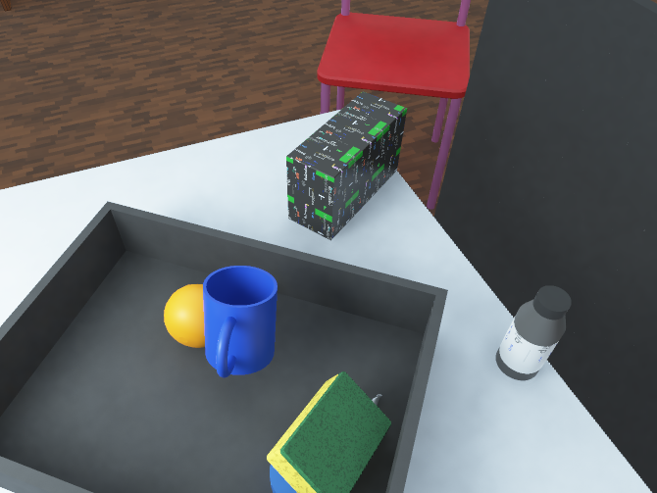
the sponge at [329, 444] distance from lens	45 centimeters
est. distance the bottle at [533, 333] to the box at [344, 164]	28 centimeters
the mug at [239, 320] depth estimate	47 centimeters
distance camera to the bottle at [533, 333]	51 centimeters
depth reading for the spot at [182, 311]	54 centimeters
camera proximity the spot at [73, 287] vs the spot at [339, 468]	The spot at [339, 468]
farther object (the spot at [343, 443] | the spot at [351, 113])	The spot at [351, 113]
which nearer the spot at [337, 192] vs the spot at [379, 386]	The spot at [379, 386]
